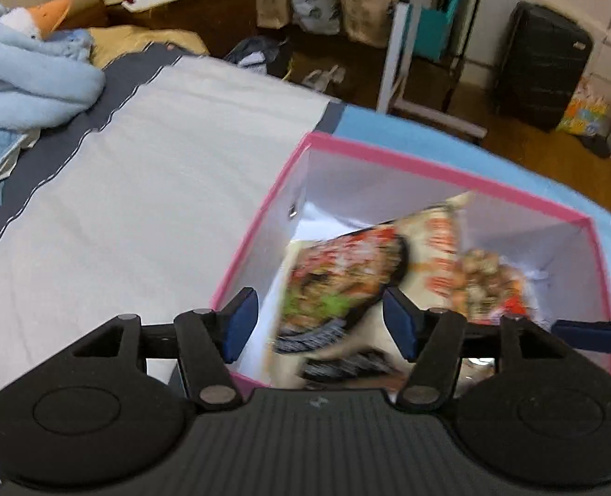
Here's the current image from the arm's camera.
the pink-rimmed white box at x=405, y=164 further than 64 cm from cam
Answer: no
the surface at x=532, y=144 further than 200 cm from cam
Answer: no
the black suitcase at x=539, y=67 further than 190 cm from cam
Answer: no
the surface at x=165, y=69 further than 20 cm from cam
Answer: yes
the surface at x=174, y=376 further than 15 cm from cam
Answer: yes
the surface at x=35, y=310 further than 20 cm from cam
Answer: yes
